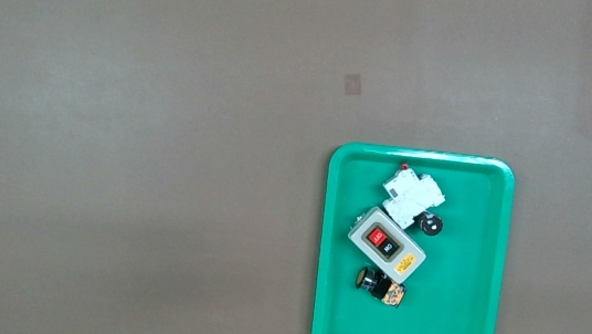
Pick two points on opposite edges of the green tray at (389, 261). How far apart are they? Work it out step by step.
Physical size ~ 26.3 cm
Endpoints: (320, 254), (501, 274)
Apparent size = sqrt((501 - 320)**2 + (274 - 254)**2) = 182 px
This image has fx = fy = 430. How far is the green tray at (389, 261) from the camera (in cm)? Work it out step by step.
Depth = focal length * physical size / apparent size = 430 * 26.3 / 182 = 62.1 cm
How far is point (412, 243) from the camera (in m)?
0.584
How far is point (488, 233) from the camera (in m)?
0.624
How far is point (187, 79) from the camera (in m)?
0.611
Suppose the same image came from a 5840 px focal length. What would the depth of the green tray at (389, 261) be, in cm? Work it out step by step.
Depth = focal length * physical size / apparent size = 5840 * 26.3 / 182 = 843.9 cm
